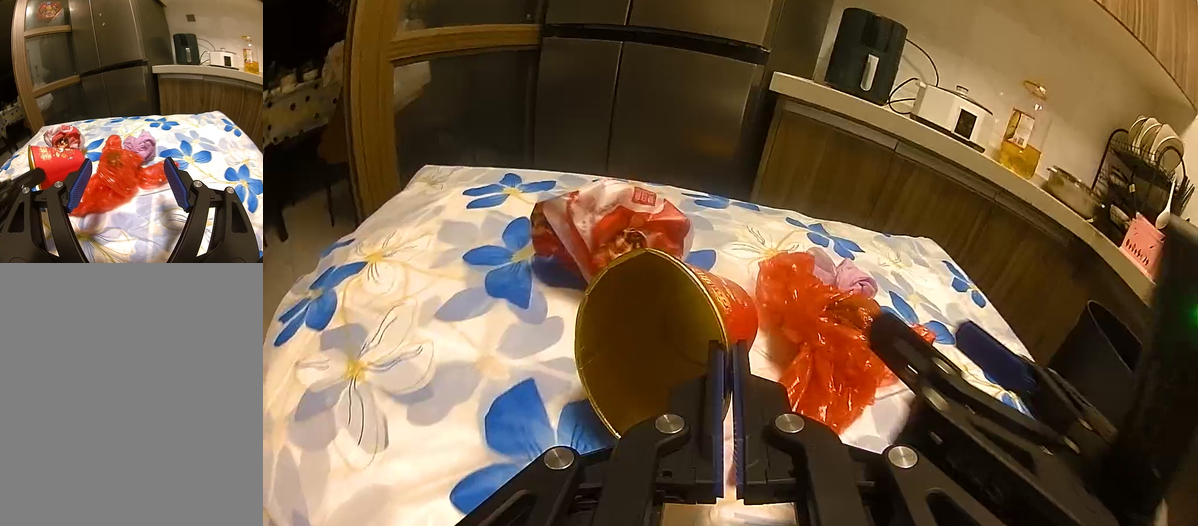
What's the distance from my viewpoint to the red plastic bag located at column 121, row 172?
I'd estimate 146 millimetres.
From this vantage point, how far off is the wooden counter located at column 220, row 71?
503 millimetres.
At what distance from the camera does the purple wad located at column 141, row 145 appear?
It's roughly 198 millimetres from the lens.
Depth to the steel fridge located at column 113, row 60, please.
747 millimetres or so.
